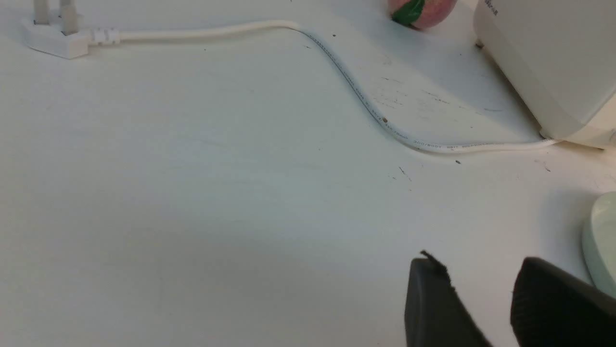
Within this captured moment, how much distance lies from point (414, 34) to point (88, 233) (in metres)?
0.406

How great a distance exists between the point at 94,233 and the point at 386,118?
22.5 centimetres

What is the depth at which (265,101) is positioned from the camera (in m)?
0.303

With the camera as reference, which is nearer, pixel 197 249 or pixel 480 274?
pixel 197 249

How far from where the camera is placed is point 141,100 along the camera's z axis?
0.855 feet

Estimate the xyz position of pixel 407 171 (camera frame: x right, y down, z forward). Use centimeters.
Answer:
(6.8, -0.5, 30.8)

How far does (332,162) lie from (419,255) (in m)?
0.080

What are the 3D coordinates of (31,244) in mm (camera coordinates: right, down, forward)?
(-115, 27, 180)

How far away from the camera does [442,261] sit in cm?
25.9

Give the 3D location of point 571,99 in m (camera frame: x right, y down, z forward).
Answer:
(0.230, -0.070, 0.387)

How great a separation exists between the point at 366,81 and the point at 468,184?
4.81 inches

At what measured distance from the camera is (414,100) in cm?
38.2

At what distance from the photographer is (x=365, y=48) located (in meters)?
0.416

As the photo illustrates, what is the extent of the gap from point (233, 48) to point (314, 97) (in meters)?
0.072

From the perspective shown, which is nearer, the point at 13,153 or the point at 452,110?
the point at 13,153

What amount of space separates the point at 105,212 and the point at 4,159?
52mm

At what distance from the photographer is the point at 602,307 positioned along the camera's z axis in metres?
0.092

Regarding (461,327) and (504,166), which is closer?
(461,327)

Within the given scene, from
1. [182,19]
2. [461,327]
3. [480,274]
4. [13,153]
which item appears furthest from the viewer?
[182,19]

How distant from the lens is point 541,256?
29.6 cm

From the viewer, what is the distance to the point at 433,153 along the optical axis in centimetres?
33.6

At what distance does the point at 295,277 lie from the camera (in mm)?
215

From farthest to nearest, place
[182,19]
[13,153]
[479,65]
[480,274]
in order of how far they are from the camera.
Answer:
[479,65]
[182,19]
[480,274]
[13,153]
